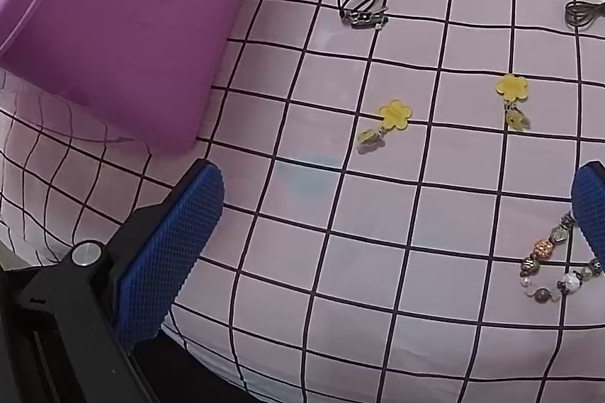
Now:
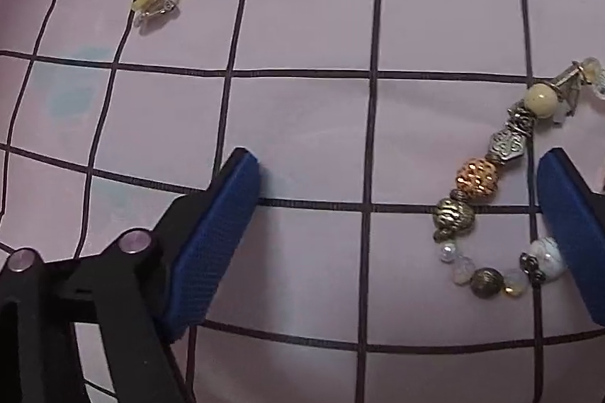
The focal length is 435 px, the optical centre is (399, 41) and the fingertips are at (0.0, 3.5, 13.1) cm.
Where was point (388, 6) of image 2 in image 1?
[509, 157]
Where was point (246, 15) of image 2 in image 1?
[430, 153]
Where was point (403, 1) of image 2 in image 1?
[517, 155]
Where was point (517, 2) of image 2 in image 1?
[574, 160]
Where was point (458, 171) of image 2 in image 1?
[535, 244]
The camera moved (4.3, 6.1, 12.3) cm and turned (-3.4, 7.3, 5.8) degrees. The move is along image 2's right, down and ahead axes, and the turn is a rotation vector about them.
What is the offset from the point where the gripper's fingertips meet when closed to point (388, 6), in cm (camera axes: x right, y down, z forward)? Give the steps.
Match in image 1: (509, 157)
Lens distortion: too large to triangulate
Estimated depth ≈ 13.7 cm
Right of the camera = (x - centre x) * depth / focal length = (388 - 399) * 13.7 / 435 = -0.3 cm
Down from the camera = (y - centre y) * depth / focal length = (6 - 41) * 13.7 / 435 = -1.1 cm
From the fingertips = (right, down, depth) - fingertips = (-0.3, -1.1, 13.7) - (0.0, 3.5, 13.1) = (-0.3, -4.6, 0.6) cm
Between the fingers? no
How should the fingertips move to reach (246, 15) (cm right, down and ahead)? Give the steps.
Match in image 1: (430, 153)
Lens distortion: too large to triangulate
Estimated depth ≈ 13.7 cm
Right of the camera ≈ -5.0 cm
Down from the camera ≈ -0.8 cm
From the fingertips = (right, down, depth) - fingertips = (-5.0, -0.8, 13.7) - (0.0, 3.5, 13.1) = (-5.0, -4.3, 0.6) cm
Between the fingers? no
